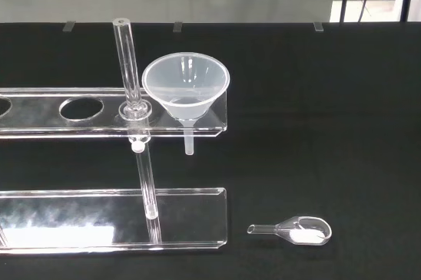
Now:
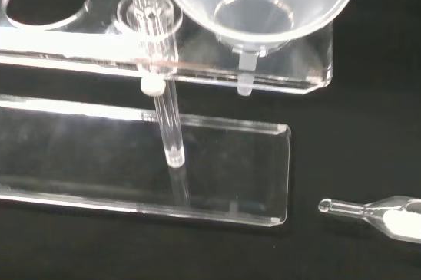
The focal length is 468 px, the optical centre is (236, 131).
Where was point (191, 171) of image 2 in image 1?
[162, 221]
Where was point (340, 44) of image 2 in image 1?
[255, 139]
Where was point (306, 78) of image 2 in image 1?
[215, 127]
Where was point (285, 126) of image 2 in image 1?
[222, 189]
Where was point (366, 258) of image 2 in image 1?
[280, 258]
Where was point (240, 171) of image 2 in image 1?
[195, 217]
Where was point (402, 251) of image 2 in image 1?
[303, 252]
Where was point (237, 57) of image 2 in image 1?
[182, 124]
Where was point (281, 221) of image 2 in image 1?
[224, 242]
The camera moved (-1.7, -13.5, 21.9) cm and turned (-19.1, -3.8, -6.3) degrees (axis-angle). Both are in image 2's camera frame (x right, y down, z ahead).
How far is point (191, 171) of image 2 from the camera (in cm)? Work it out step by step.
Match in image 1: (162, 221)
Lens distortion: small
With the camera's turn undone = (162, 221) rotated by (19.1, 3.8, 6.3) degrees = (193, 57)
Disparity in y = 57 − 171 = -114 px
Pixels from centre = 57 − 131 = -74 px
Depth = (focal length × move down − pixels from centre × move ahead) ÷ disparity = (468 × (-13.5) − (-74) × 21.9) ÷ (-114) = (-6318 − (-1620.6)) ÷ (-114) = -4697.4 ÷ (-114) = 41.2 cm
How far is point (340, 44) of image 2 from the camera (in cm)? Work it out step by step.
Match in image 1: (255, 139)
Lens distortion: small
With the camera's turn undone = (255, 139) rotated by (19.1, 3.8, 6.3) degrees = (296, -18)
Disparity in y = -18 − 44 = -62 px
Pixels from centre = -18 − 131 = -149 px
Depth = (focal length × move down − pixels from centre × move ahead) ÷ disparity = (468 × (-13.5) − (-149) × 21.9) ÷ (-62) = (-6318 − (-3263.1)) ÷ (-62) = -3054.9 ÷ (-62) = 49.3 cm
